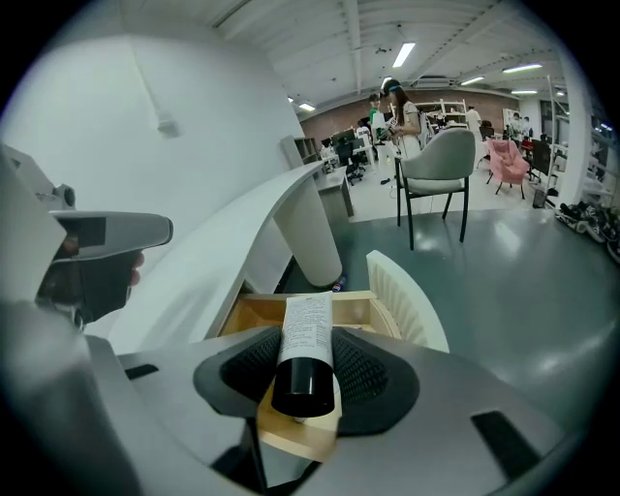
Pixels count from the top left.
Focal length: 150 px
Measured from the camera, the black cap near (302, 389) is 6.6 cm away.
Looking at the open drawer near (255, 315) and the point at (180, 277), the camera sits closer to the point at (180, 277).
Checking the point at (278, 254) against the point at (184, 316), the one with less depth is the point at (184, 316).
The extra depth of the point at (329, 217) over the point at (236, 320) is 139.5 cm.
